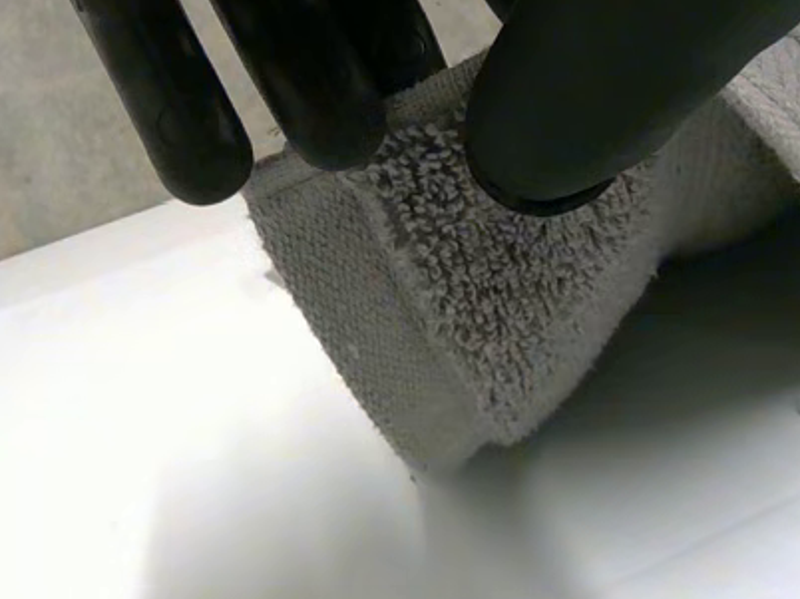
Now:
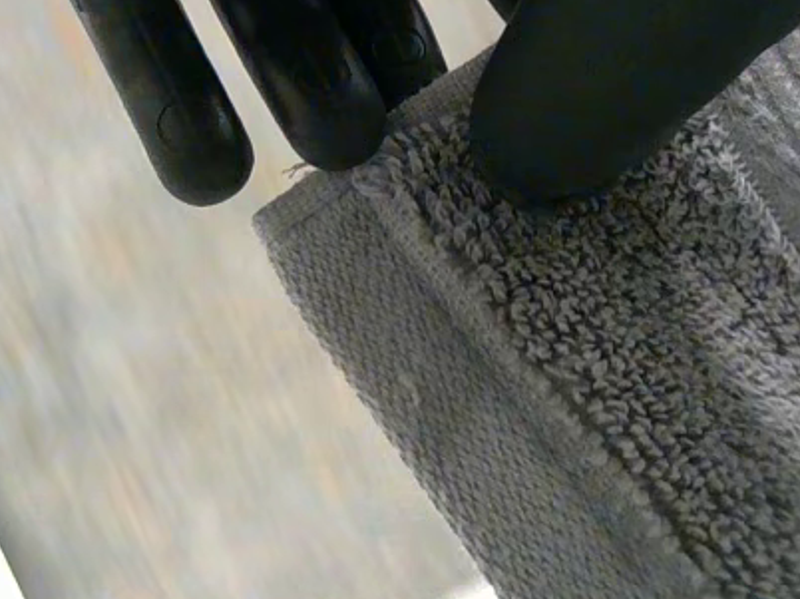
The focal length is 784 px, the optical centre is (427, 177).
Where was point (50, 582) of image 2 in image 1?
out of view
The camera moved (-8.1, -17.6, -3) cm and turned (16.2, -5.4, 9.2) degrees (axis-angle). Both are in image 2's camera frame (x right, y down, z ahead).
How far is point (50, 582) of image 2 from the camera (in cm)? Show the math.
Same point in image 1: out of view, so can't triangulate
Depth by eye ≈ 63.6 cm
